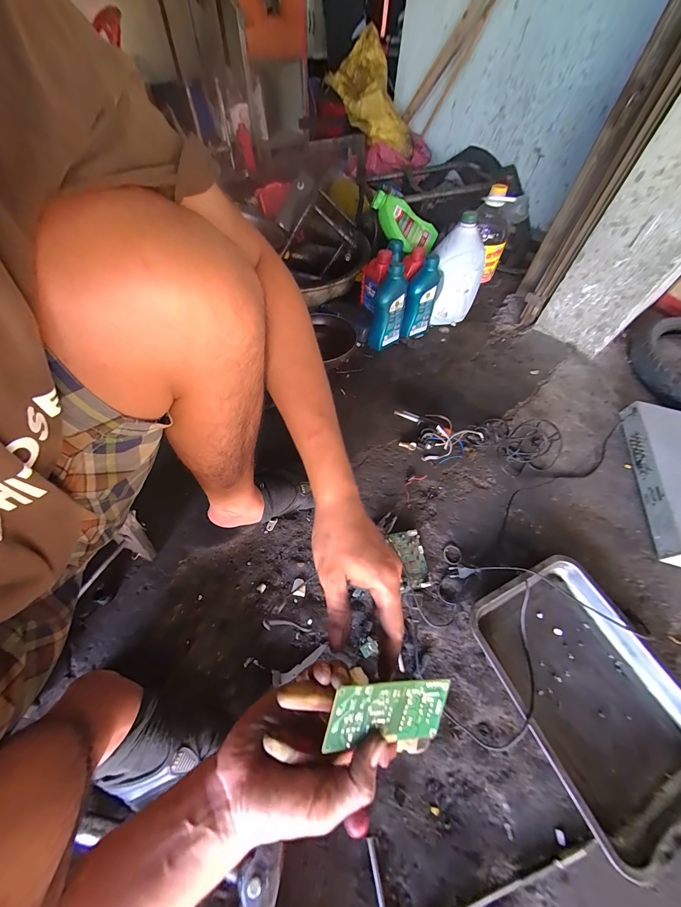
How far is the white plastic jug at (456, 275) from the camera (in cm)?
99.7
